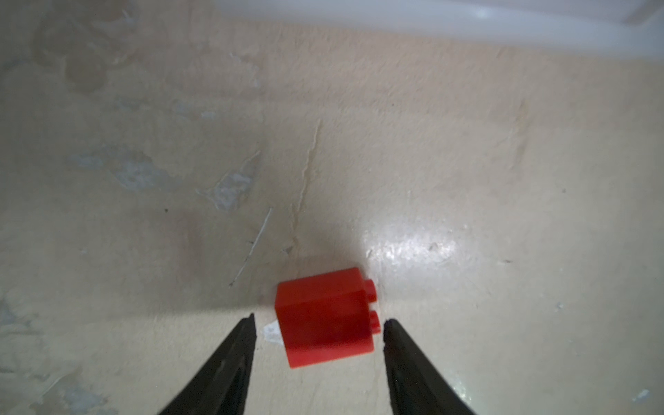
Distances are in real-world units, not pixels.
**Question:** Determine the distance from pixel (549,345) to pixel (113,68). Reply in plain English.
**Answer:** Roughly 0.238 m.

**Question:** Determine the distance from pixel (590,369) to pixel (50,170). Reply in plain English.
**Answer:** Roughly 0.285 m.

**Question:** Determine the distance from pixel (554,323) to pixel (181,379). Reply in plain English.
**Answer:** Roughly 0.199 m.

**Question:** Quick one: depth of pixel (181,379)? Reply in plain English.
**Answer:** 0.119 m, roughly.

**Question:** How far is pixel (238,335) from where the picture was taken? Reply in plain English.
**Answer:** Somewhere near 0.081 m.

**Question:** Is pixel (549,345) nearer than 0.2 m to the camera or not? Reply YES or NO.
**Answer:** YES.

